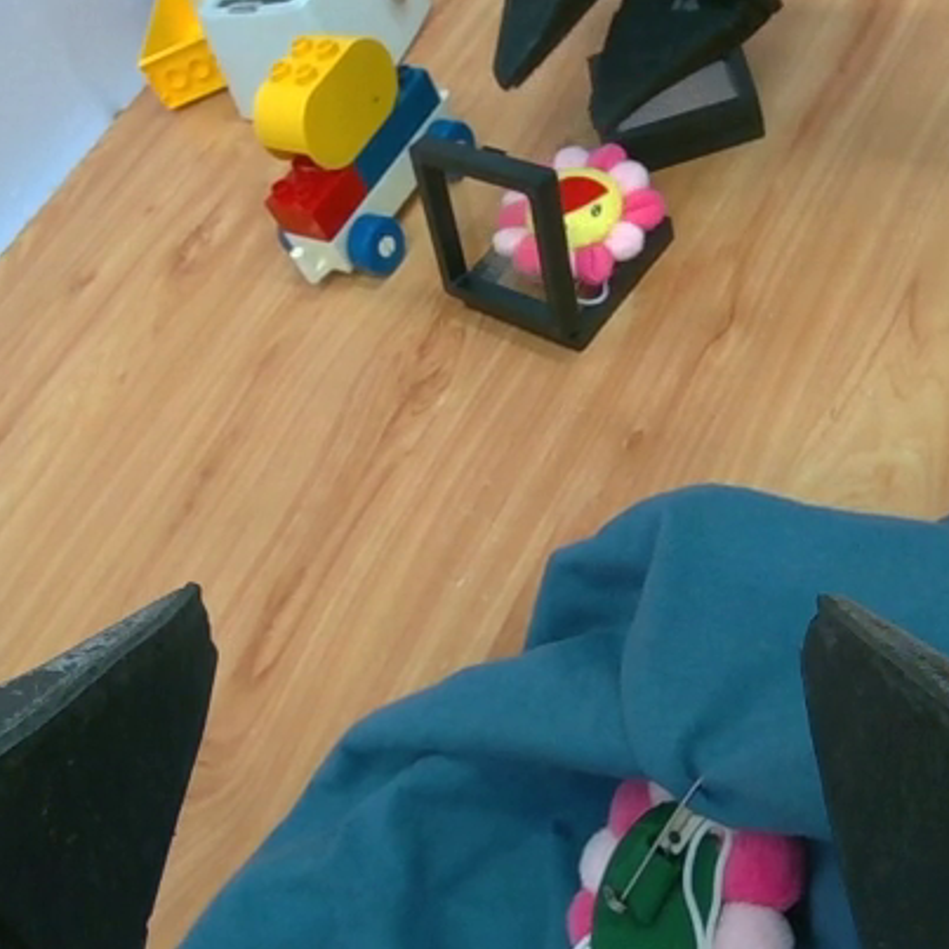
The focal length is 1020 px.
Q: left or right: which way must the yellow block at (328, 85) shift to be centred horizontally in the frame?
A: Right.
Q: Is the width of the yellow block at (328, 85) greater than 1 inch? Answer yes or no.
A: Yes.
